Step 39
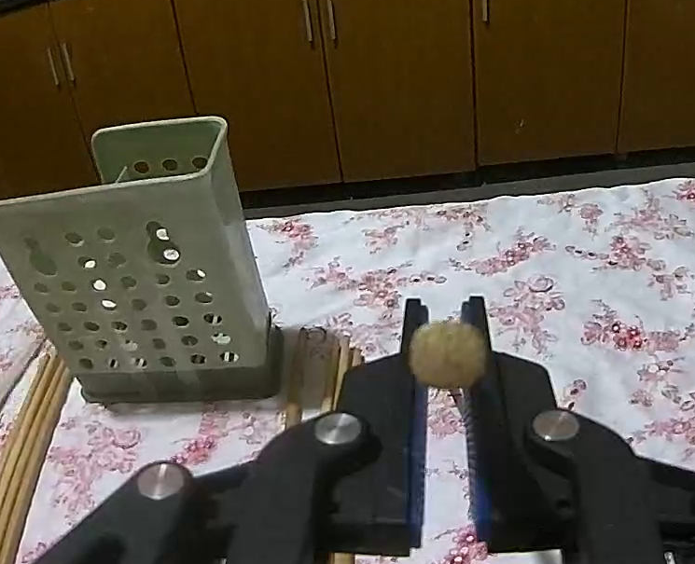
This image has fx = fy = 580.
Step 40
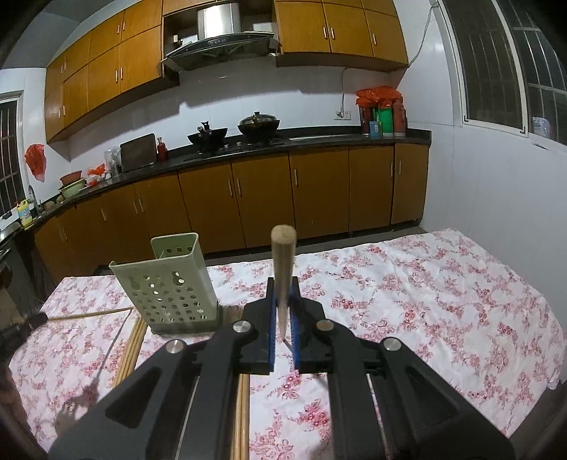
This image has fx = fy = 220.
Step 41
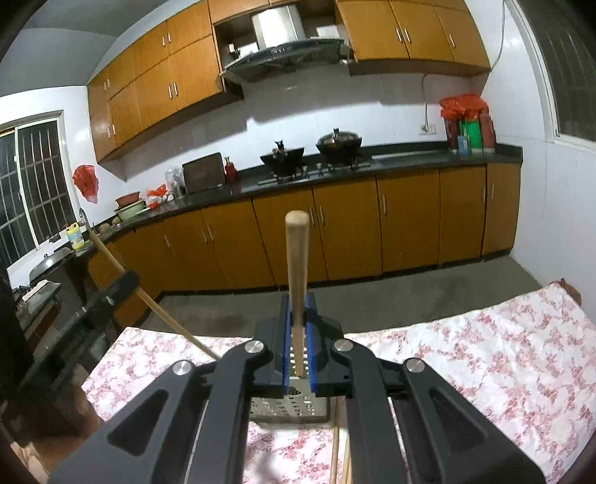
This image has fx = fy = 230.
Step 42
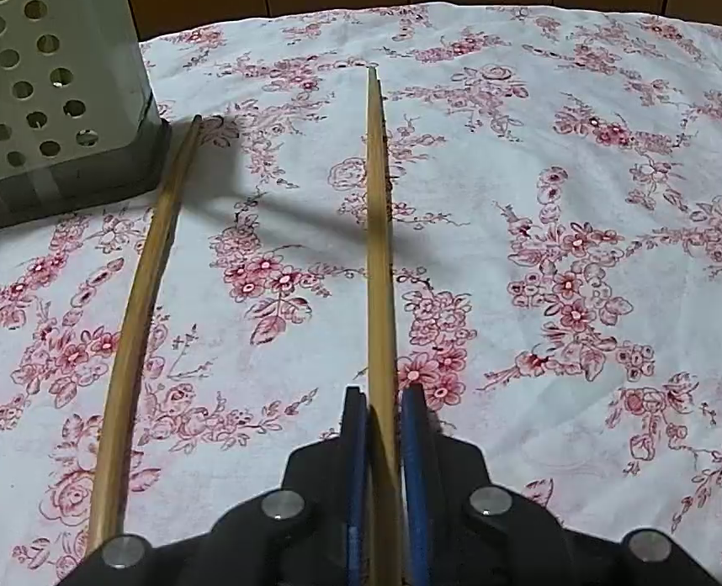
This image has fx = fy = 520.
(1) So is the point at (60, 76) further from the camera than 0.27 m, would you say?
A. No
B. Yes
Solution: A
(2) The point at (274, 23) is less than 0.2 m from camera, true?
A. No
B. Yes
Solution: A
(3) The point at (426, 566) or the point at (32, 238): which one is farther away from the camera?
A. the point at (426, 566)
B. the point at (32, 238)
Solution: B
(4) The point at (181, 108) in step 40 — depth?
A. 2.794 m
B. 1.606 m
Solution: B
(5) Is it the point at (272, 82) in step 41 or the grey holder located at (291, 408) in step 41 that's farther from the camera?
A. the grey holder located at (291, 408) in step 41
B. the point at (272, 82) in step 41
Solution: B
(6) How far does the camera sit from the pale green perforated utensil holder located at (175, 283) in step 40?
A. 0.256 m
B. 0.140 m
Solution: A
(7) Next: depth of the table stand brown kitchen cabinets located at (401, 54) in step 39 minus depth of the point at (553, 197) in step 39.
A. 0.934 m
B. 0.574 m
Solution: A
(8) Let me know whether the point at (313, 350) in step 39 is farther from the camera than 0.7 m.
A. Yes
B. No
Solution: B
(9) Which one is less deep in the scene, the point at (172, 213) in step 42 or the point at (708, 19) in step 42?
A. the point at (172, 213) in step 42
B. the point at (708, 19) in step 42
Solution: A
